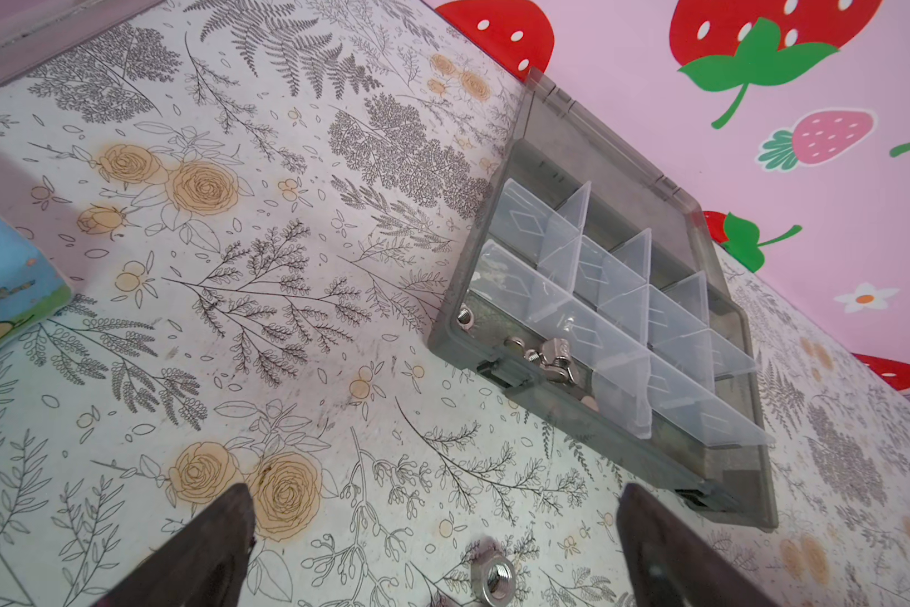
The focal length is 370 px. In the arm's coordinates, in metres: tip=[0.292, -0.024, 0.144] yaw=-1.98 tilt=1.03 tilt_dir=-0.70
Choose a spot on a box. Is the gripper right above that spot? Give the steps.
Box: pixel (471, 263)
Where the gripper would land: (325, 508)
Error right in the picture ≈ 0.069 m
Error up in the picture ≈ 0.135 m
Picture right, in the arm's axes = (cos(yaw), sin(yaw)) = (cos(-1.98), sin(-1.98)) = (-0.398, -0.917)
Picture up, in the arm's axes = (-sin(yaw), cos(yaw)) = (0.917, -0.398)
Move = error right × picture right + error up × picture up = 0.069 × (-0.398, -0.917) + 0.135 × (0.917, -0.398) = (0.096, -0.117) m
Target = tip + move = (0.292, -0.024) + (0.096, -0.117) = (0.388, -0.141) m
Length of the move = √(0.096² + (-0.117)²) = 0.151 m
Lined up (within 0.02 m)? 0.151 ≥ 0.02, so no
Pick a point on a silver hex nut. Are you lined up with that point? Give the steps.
Silver hex nut: pixel (491, 578)
Where the gripper would land: (325, 508)
Error right in the picture ≈ 0.103 m
Error up in the picture ≈ -0.036 m
Picture right, in the arm's axes = (cos(yaw), sin(yaw)) = (cos(-1.98), sin(-1.98)) = (-0.398, -0.917)
Picture up, in the arm's axes = (-sin(yaw), cos(yaw)) = (0.917, -0.398)
Move = error right × picture right + error up × picture up = 0.103 × (-0.398, -0.917) + (-0.036) × (0.917, -0.398) = (-0.074, -0.080) m
Target = tip + move = (0.292, -0.024) + (-0.074, -0.080) = (0.218, -0.104) m
Length of the move = √((-0.074)² + (-0.080)²) = 0.109 m
Lined up (within 0.02 m)? 0.109 ≥ 0.02, so no
